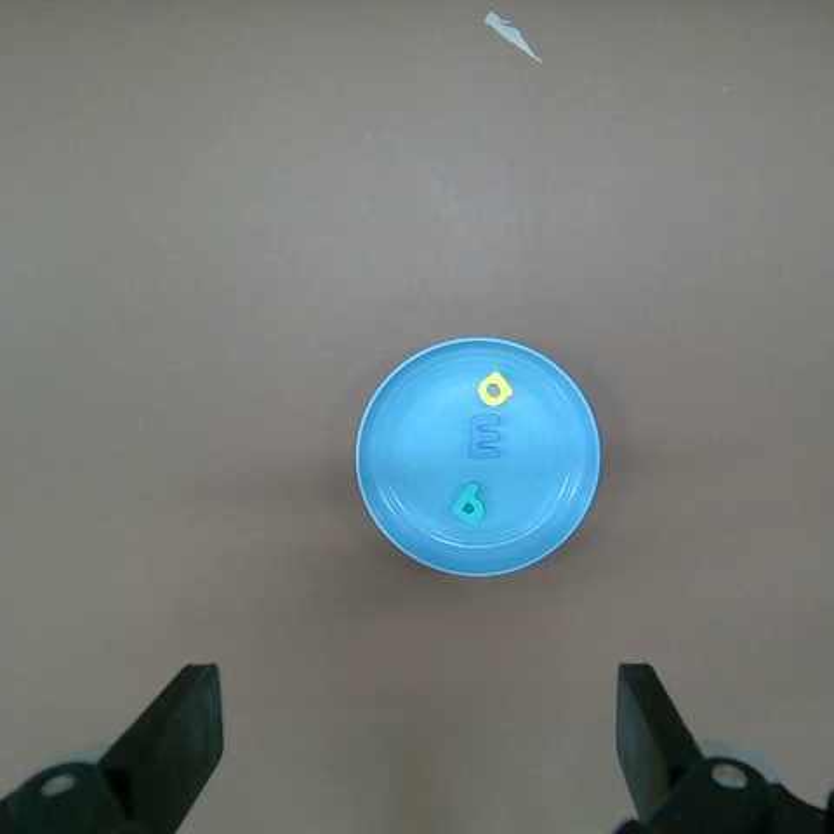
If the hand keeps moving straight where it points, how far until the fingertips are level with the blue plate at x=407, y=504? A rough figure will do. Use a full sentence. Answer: The remaining forward travel before the fingers are even with the blue plate at x=407, y=504 is 16 inches.
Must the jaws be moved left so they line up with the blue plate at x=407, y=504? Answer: yes
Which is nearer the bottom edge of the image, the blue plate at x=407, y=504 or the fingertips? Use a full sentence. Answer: The fingertips are closer to the bottom edge than the blue plate at x=407, y=504.
